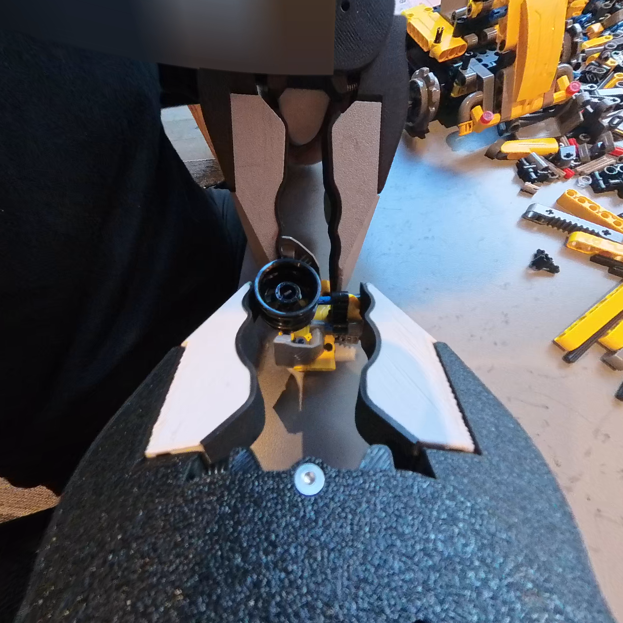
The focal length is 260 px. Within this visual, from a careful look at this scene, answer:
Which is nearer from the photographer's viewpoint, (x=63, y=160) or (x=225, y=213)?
(x=63, y=160)

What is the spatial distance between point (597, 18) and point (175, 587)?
0.474m

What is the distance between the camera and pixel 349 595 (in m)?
0.038

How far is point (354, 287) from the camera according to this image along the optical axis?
7.03 inches

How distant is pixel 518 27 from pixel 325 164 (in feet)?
0.534

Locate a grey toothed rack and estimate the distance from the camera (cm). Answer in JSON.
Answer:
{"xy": [569, 224], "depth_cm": 16.9}

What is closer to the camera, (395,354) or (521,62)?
(395,354)

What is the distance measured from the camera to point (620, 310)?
0.144 m

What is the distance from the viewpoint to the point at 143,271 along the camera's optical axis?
0.195 metres

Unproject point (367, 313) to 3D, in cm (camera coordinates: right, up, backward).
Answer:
(2.4, -0.1, -11.1)

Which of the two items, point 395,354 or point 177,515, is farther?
point 395,354

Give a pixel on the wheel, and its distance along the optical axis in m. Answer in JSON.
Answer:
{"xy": [286, 298], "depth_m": 0.124}

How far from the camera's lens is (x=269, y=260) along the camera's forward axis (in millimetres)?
141

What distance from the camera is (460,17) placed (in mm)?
197

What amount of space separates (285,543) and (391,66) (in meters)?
0.175

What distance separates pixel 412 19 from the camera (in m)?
0.221

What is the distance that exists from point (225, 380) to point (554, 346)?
0.178m

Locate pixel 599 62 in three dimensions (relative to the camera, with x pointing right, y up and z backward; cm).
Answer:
(24.0, 20.7, -21.7)

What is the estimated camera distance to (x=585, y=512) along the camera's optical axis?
0.120 meters

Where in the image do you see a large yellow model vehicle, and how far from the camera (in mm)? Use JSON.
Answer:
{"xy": [505, 60], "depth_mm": 174}
